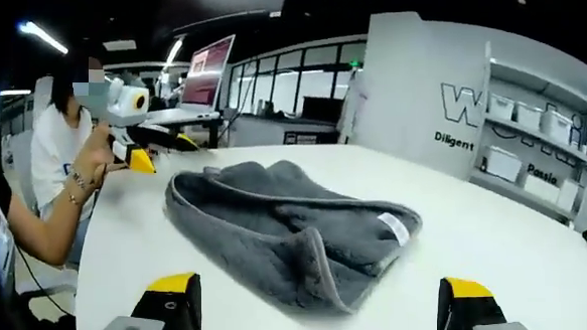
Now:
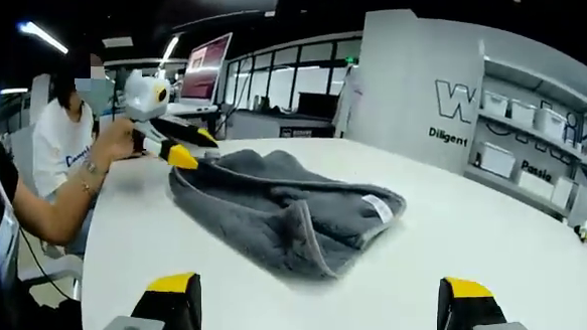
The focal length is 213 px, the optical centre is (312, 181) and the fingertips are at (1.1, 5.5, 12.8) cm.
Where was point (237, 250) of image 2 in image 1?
[241, 281]
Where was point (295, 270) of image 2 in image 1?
[308, 308]
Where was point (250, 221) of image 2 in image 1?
[255, 248]
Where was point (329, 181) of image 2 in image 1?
[340, 198]
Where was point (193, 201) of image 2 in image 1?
[192, 222]
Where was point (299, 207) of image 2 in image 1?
[310, 238]
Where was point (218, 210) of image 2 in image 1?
[220, 234]
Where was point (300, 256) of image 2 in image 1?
[314, 295]
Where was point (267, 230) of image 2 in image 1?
[274, 259]
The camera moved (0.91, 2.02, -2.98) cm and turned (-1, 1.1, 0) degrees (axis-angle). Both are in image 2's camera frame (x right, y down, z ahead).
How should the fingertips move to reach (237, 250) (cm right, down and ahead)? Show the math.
In image 1: (241, 281)
Lens distortion: too large to triangulate
Estimated depth ≈ 21.7 cm
Right of the camera ≈ -8.4 cm
Down from the camera ≈ 7.6 cm
From the fingertips = (right, down, depth) − fingertips = (-8.4, 7.6, 21.7) − (1.1, 5.5, 12.8) = (-9.5, 2.1, 8.9) cm
If I closed now, would that point be between the fingertips? no
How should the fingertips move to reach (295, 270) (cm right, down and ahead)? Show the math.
In image 1: (308, 308)
Lens distortion: too large to triangulate
Estimated depth ≈ 19.5 cm
Right of the camera ≈ -1.7 cm
Down from the camera ≈ 8.7 cm
From the fingertips = (right, down, depth) − fingertips = (-1.7, 8.7, 19.5) − (1.1, 5.5, 12.8) = (-2.8, 3.2, 6.7) cm
If I closed now, would that point be between the fingertips? no
